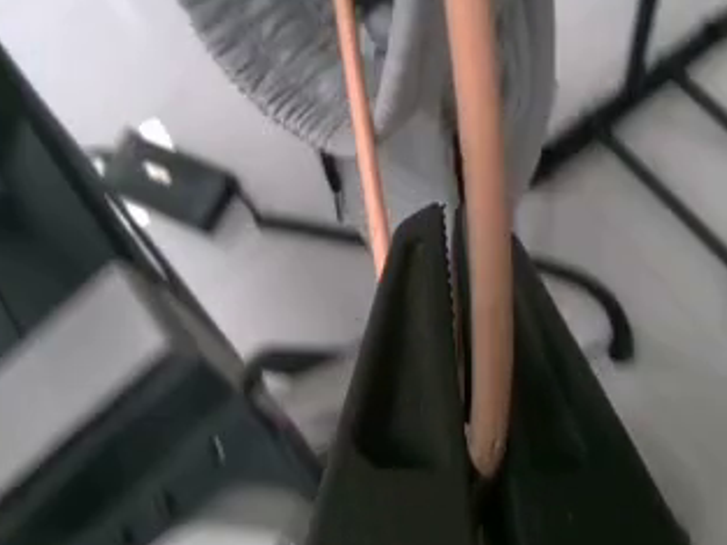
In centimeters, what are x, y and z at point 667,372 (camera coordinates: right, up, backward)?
(39.9, -13.0, -96.5)

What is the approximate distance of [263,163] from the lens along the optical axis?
116.7 centimetres

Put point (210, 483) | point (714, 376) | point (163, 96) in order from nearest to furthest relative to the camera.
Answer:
point (210, 483) → point (714, 376) → point (163, 96)

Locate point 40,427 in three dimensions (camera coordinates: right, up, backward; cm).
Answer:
(-14.5, -7.0, -34.1)

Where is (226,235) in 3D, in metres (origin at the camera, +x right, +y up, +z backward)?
(-0.206, 0.058, -1.145)

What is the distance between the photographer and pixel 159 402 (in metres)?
0.34

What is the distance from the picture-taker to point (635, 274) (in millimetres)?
1010

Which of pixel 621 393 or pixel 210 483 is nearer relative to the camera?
pixel 210 483

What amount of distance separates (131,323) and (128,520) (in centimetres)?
9.1

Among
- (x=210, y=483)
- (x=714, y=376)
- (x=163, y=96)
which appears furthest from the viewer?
(x=163, y=96)

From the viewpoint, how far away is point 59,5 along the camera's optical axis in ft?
4.37

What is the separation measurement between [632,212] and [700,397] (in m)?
0.27

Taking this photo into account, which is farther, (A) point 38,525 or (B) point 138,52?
(B) point 138,52

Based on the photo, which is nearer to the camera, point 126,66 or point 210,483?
point 210,483

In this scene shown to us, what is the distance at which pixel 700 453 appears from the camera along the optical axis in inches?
36.58

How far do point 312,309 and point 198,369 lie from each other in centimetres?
74.5

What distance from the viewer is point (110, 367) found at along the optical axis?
0.34 metres

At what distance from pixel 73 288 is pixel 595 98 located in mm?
928

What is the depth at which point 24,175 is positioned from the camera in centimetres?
38.4

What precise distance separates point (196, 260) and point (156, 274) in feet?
2.60

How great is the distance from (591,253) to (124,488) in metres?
0.82

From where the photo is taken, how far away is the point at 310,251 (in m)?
1.11

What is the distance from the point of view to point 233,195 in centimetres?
116.0
